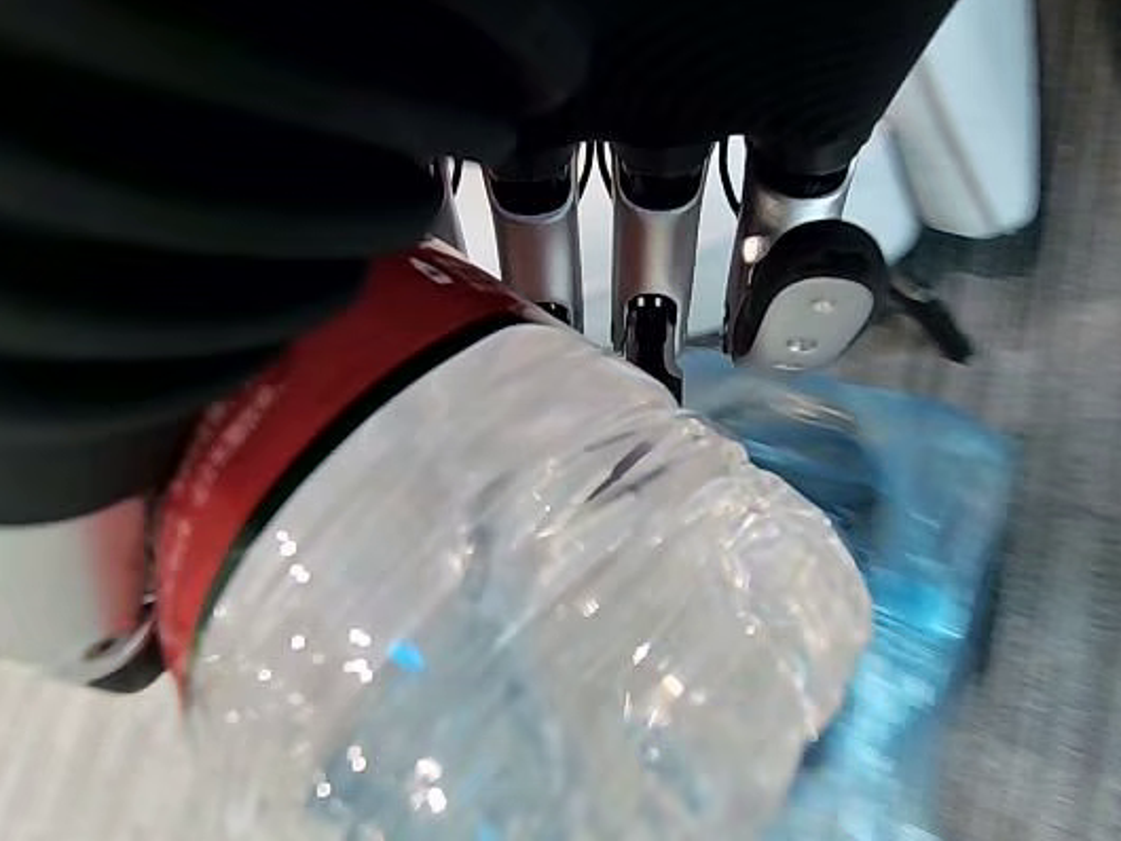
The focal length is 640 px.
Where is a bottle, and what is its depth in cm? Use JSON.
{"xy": [483, 596], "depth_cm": 7.2}
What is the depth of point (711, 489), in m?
0.082
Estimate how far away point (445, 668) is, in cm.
7.0
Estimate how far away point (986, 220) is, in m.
0.462
